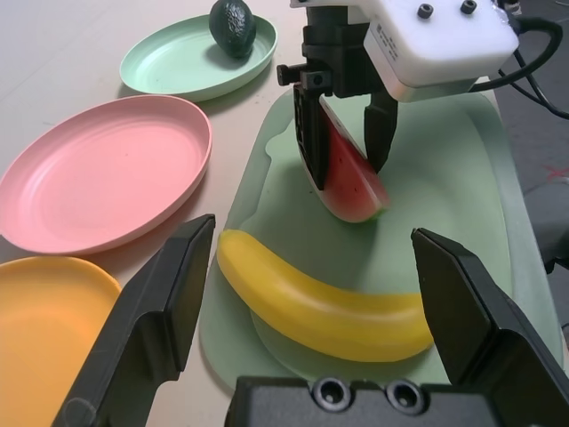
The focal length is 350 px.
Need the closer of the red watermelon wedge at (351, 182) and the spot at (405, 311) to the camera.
the spot at (405, 311)
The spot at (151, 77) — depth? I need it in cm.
45.1 centimetres
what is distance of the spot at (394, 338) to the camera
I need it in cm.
17.6 centimetres
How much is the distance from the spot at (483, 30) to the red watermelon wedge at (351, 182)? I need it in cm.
11.3 centimetres
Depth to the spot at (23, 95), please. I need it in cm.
48.2 centimetres
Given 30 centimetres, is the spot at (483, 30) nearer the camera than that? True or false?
true
